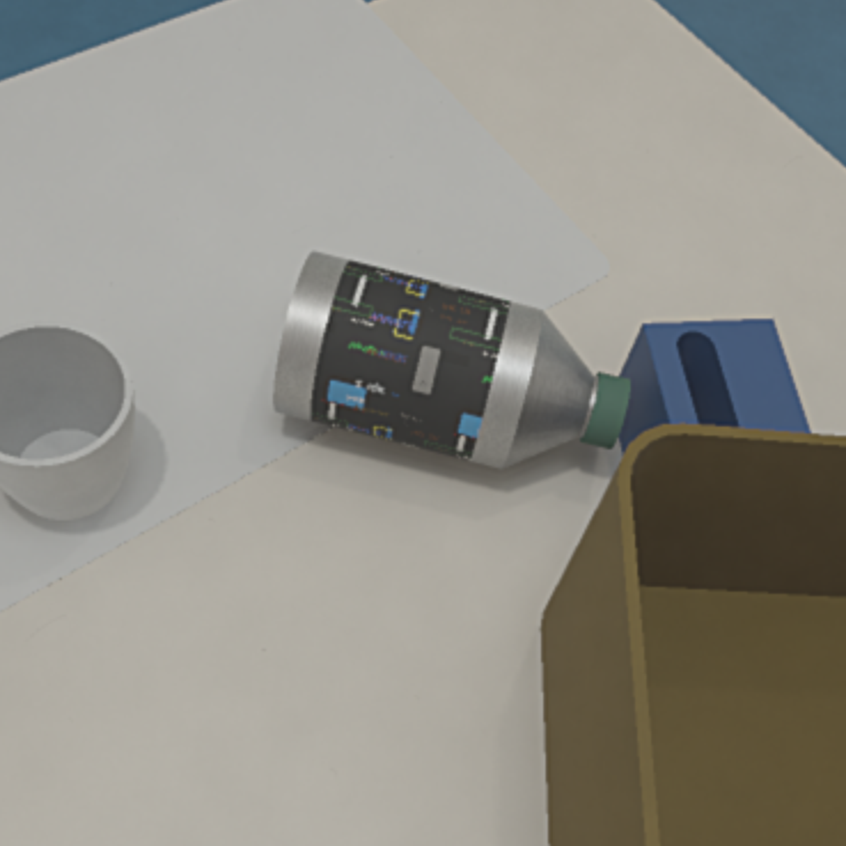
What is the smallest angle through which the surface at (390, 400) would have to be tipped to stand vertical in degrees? 25
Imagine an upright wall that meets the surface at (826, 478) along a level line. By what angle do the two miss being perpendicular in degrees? 90
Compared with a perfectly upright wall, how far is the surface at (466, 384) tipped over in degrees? 49
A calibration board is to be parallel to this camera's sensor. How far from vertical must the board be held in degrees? 57
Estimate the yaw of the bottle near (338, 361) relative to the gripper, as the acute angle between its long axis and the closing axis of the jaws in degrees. 11
